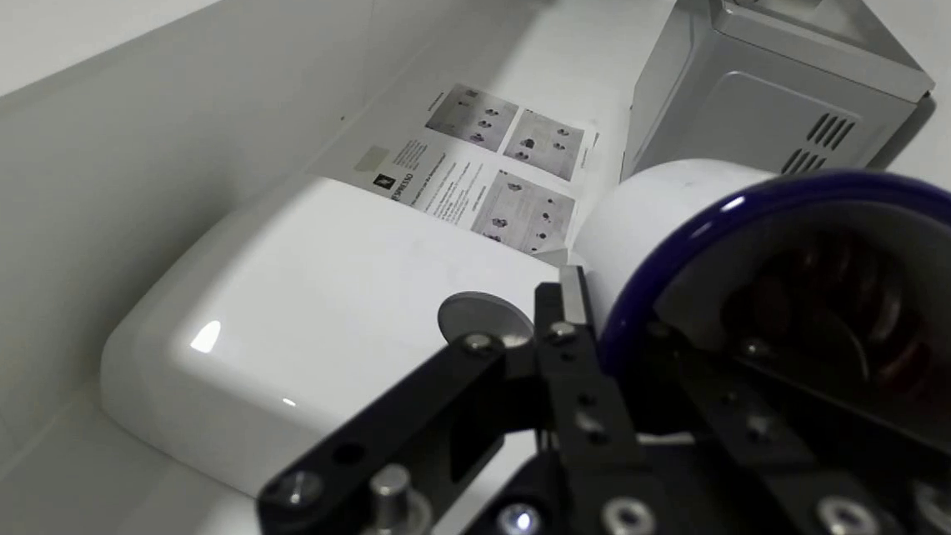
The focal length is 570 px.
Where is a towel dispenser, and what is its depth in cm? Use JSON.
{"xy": [296, 334], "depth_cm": 40.6}
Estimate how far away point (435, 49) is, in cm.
108.5
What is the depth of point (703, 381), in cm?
10.5
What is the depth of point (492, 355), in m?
0.120
